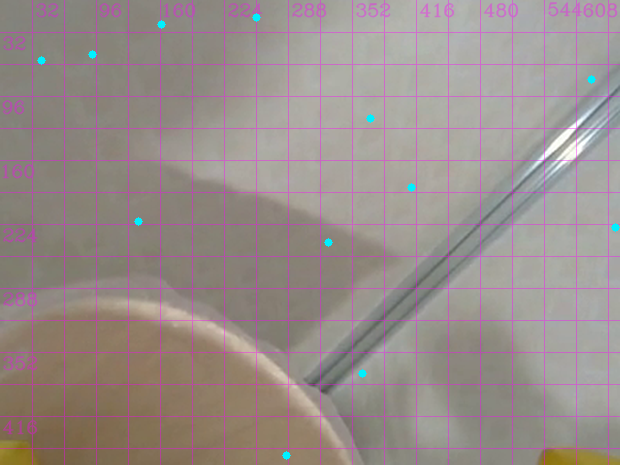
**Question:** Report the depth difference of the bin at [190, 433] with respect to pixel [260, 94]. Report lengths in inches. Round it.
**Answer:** -3 inches

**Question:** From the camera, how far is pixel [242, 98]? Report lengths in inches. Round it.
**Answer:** 21 inches

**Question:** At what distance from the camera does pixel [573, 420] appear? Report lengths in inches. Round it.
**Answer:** 26 inches

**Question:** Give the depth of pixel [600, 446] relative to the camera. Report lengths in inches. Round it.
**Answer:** 26 inches

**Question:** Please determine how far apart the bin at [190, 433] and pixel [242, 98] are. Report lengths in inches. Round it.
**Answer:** 11 inches

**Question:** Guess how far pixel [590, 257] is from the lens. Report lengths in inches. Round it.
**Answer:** 28 inches

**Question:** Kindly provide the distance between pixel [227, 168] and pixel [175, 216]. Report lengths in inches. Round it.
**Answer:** 3 inches

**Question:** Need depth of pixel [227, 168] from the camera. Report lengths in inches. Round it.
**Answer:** 23 inches

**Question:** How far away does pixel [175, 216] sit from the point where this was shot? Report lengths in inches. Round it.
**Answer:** 23 inches

